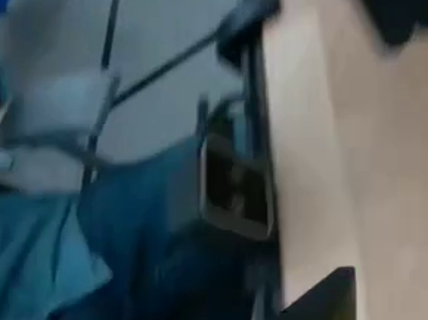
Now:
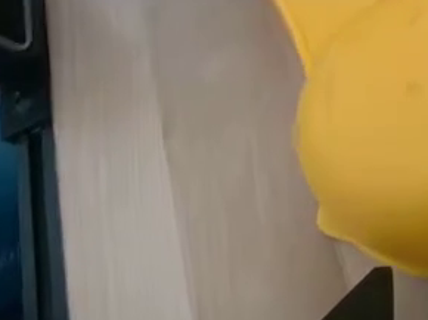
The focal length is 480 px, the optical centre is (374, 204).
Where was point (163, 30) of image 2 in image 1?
[357, 214]
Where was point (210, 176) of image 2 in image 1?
out of view
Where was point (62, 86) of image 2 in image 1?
[280, 248]
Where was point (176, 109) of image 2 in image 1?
[369, 281]
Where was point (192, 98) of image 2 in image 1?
[382, 273]
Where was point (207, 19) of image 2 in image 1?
[392, 210]
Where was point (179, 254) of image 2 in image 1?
out of view
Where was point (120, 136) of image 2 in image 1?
hidden
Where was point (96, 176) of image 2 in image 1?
out of view
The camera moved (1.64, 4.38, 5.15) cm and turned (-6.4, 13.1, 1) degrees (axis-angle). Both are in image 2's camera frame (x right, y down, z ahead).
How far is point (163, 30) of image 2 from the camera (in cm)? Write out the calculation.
Match in image 1: (357, 214)
Lens distortion: small
Without the rotation = (357, 214) rotated by (6.4, -13.1, -1) degrees = (244, 161)
Disparity in y = 161 − 30 = 131 px
Pixels from centre = 161 − 204 = -43 px
Depth = (focal length × move down − pixels from centre × move ahead) ÷ disparity = (480 × 4.38 − (-43) × 5.15) ÷ 131 = (2102.4 − (-221.45)) ÷ 131 = 2323.85 ÷ 131 = 17.7 cm
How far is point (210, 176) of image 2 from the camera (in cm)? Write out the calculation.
Match in image 1: out of view, so can't triangulate
Depth by eye ≈ 15.3 cm
